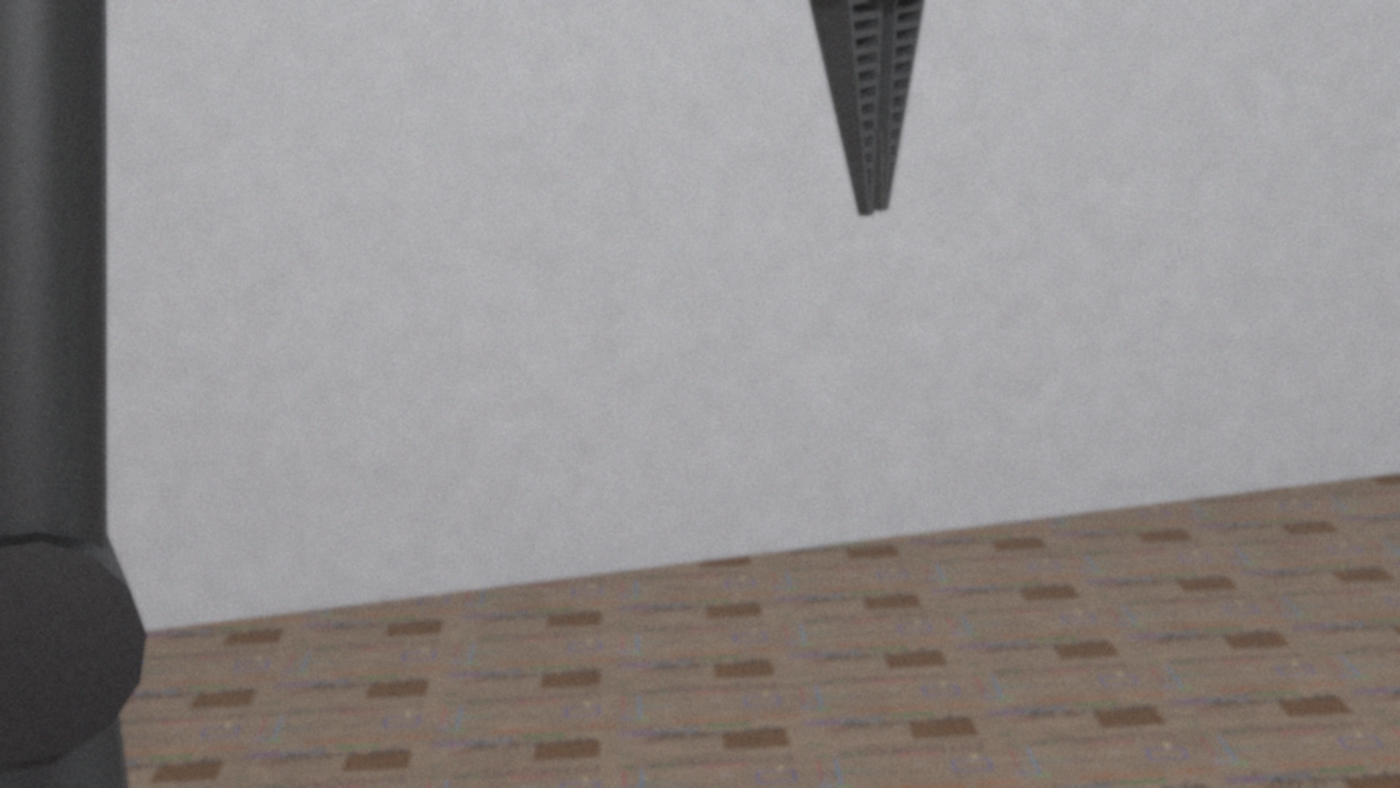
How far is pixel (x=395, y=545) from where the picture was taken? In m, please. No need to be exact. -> 3.5 meters.
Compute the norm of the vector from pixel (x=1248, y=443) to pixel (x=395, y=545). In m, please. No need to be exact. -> 1.7 meters.
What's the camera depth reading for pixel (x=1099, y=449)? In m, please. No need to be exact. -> 3.9 meters.
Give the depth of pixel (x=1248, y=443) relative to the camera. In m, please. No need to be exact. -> 3.9 meters.
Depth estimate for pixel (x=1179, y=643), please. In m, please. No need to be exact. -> 3.2 meters.
